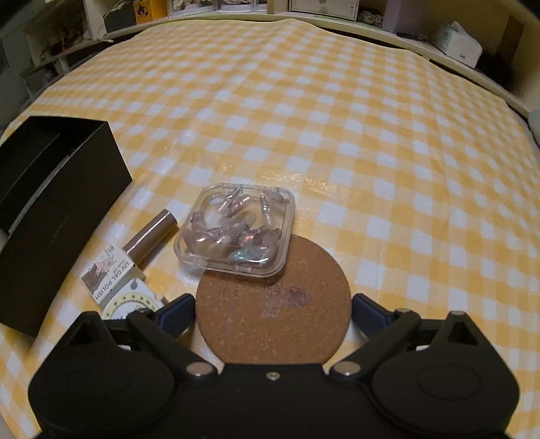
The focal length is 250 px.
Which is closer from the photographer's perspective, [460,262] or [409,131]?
[460,262]

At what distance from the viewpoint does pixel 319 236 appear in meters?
0.177

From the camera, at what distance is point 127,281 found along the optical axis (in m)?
0.143

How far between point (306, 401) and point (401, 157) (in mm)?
236

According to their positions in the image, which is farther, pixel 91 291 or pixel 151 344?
pixel 91 291

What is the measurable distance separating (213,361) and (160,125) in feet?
0.796

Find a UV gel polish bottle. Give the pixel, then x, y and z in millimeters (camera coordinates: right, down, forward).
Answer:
(134,250), at (-97, 11, 156)

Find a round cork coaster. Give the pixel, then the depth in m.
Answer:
(273, 310), 0.129 m

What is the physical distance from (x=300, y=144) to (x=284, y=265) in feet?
0.434

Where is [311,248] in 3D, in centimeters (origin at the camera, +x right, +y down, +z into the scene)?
(2.2, 0.9, 15.4)

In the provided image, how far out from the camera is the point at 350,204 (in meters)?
0.191

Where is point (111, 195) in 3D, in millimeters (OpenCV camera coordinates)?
(-141, -34, 183)

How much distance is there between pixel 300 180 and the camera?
20.2 centimetres

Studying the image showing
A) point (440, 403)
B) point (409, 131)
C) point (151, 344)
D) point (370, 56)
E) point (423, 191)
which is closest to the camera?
point (440, 403)

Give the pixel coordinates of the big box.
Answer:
[44,216]

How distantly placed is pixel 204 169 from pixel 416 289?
0.197 metres

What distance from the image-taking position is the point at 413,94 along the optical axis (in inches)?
10.89

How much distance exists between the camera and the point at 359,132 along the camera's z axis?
0.765 ft

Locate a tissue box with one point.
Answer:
[459,44]

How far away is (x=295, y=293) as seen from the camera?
134mm

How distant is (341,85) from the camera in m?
0.280
